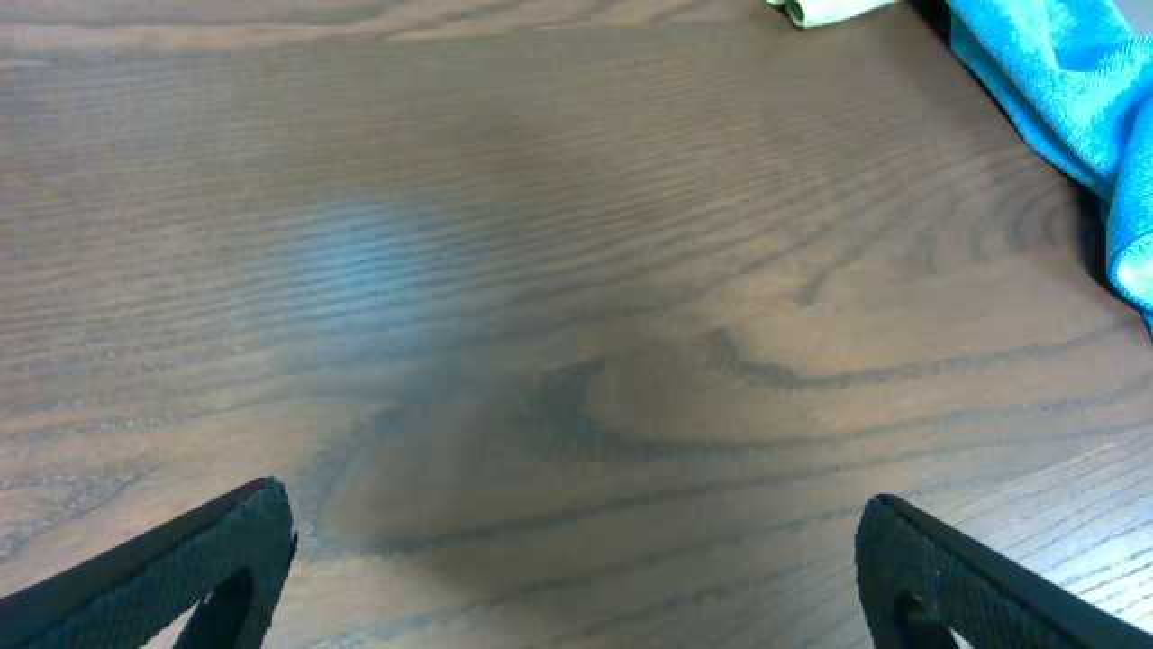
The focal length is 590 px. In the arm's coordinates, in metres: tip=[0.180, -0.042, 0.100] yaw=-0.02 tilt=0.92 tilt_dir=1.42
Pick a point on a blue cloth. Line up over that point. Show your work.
Blue cloth: at (1054, 53)
Where the gripper would land: (517, 580)
Offset right in the image: about 0.287 m
Offset up in the image: about 0.275 m
Image right, in the arm's axes = (cos(yaw), sin(yaw)) = (cos(-0.02), sin(-0.02)) = (1.000, -0.020)
Image up, in the arm's axes = (-sin(yaw), cos(yaw)) = (0.020, 1.000)
Move = offset right * image right + offset up * image up = 0.287 * (1.000, -0.020) + 0.275 * (0.020, 1.000) = (0.292, 0.269) m
Goal = tip + move = (0.180, -0.042) + (0.292, 0.269) = (0.472, 0.227) m
Length of the move = sqrt(0.292^2 + 0.269^2) = 0.397 m
Lined up before moving (within 0.02 m)? 0.397 >= 0.02, so no
